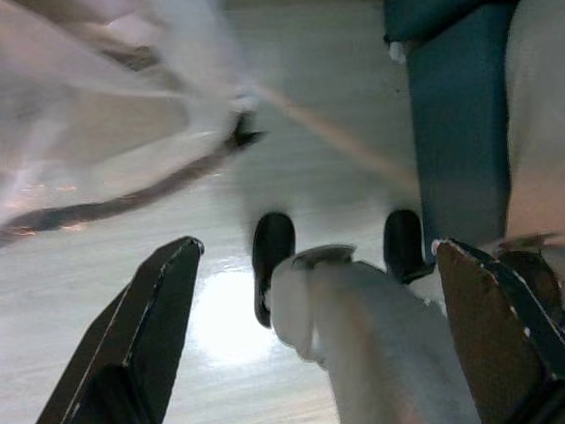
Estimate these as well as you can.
The distance from the camera to the spot at pixel (491, 277) is 8.5 cm.
The scene depth at the spot at pixel (224, 272) is 66.4 cm.
The estimated depth of the spot at pixel (208, 220) from the camera is 66.2 cm.
The vector from the spot at pixel (246, 243) to the spot at pixel (469, 332) has a length of 59.2 cm.
A straight line from the spot at pixel (224, 272) to the spot at pixel (491, 277) would be 60.2 cm long.
